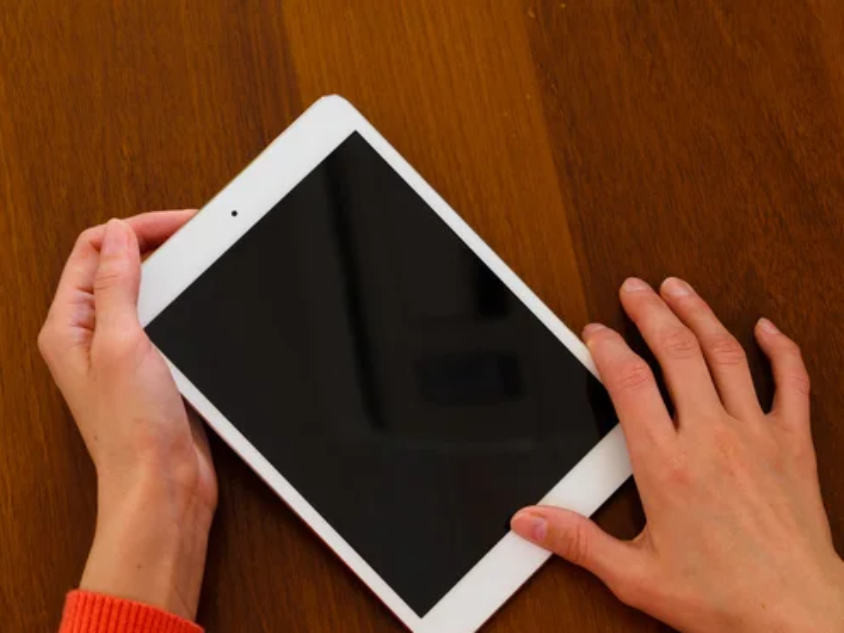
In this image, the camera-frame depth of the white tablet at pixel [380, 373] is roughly 56.3cm.
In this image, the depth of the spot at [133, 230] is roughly 55.7cm.
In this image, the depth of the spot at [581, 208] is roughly 58.0cm.
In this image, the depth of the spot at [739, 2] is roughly 58.8cm.
